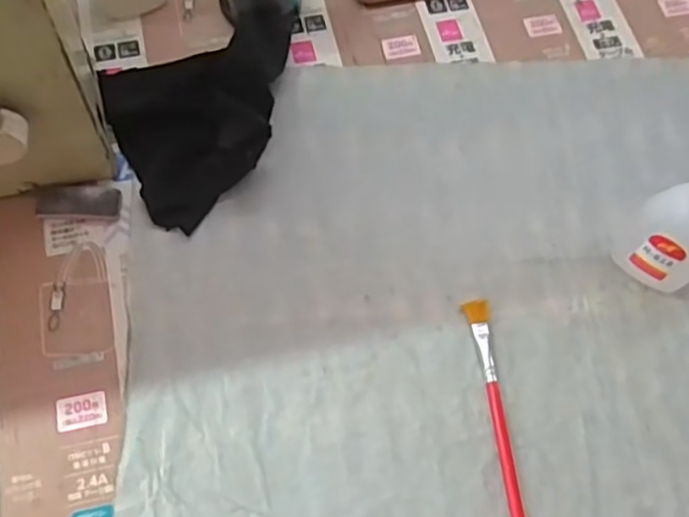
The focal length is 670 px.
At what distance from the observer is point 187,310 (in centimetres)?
34.5

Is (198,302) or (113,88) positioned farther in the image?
(113,88)

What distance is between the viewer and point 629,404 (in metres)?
0.34

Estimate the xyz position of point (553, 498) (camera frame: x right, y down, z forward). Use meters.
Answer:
(0.099, 0.114, 0.317)

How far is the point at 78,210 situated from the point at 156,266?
5.4 centimetres

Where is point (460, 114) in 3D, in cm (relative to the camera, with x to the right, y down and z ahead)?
(7.0, -8.7, 40.9)

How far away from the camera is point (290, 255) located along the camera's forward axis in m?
0.36

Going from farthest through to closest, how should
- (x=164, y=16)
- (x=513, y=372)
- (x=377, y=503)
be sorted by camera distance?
(x=164, y=16)
(x=513, y=372)
(x=377, y=503)

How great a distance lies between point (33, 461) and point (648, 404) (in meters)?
0.30

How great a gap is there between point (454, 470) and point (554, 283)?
116mm

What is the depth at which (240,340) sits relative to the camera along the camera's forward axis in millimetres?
340

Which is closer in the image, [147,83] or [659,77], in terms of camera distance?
[147,83]

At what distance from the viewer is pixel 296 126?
0.39 meters

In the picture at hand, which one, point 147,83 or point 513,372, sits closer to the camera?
point 513,372

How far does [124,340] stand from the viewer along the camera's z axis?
336 millimetres

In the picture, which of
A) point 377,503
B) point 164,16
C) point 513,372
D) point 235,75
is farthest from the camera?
point 164,16

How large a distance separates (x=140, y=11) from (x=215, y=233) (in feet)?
0.54

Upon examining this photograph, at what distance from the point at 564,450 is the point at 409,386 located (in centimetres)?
8.0

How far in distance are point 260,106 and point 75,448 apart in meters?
0.20

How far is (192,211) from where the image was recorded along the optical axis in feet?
1.20

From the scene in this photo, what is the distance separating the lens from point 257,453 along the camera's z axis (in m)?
0.32

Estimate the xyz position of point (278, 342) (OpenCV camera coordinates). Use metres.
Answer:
(-0.034, 0.043, 0.341)

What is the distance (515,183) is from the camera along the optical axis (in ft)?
1.28
